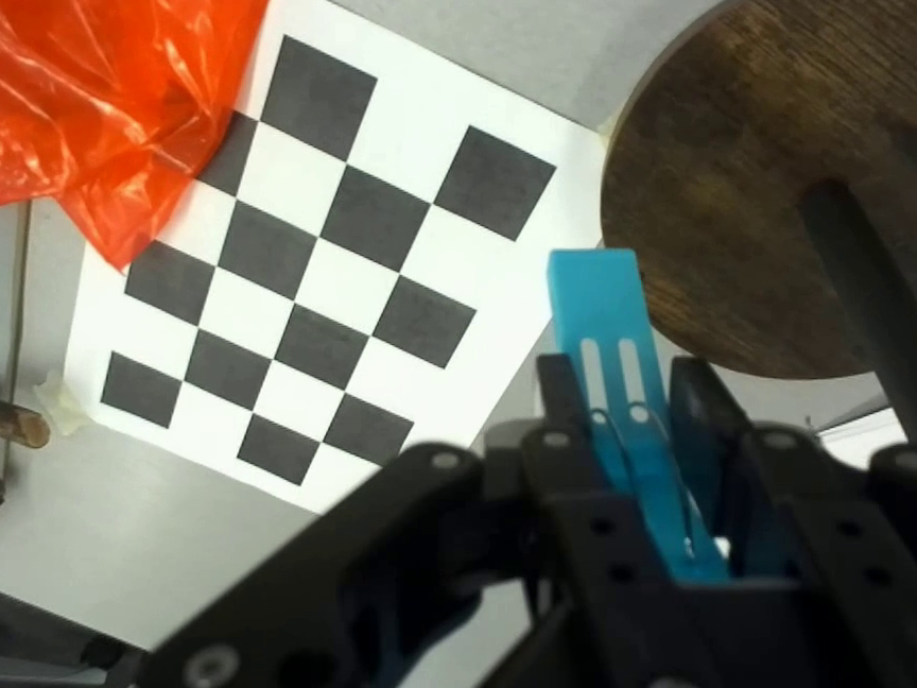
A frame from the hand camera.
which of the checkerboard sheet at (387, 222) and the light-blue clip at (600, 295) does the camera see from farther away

the checkerboard sheet

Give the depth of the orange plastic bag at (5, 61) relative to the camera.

approx. 308 mm

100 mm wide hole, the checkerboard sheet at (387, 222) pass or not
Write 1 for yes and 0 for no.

0

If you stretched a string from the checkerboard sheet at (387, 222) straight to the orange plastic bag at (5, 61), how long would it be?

approx. 163 mm

